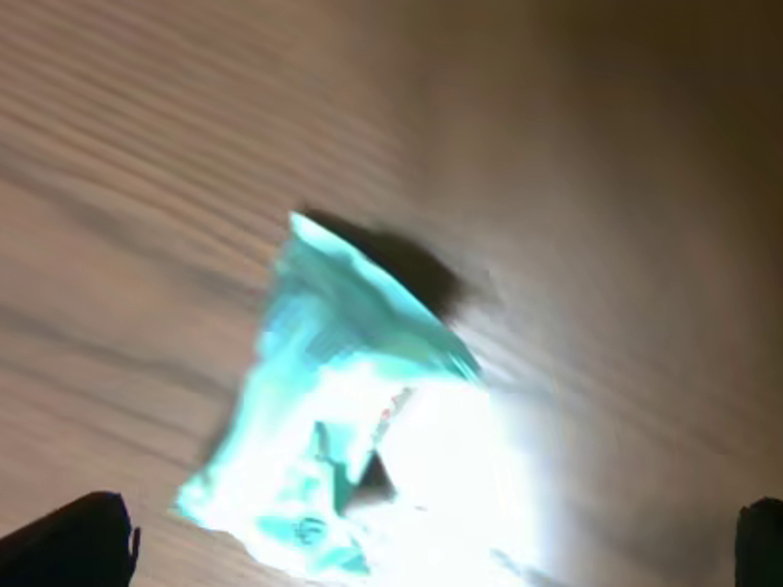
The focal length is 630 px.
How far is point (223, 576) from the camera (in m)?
0.264
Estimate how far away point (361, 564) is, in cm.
21.8
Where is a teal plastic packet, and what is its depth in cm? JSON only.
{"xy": [357, 346], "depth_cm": 18.9}
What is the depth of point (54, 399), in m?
0.255
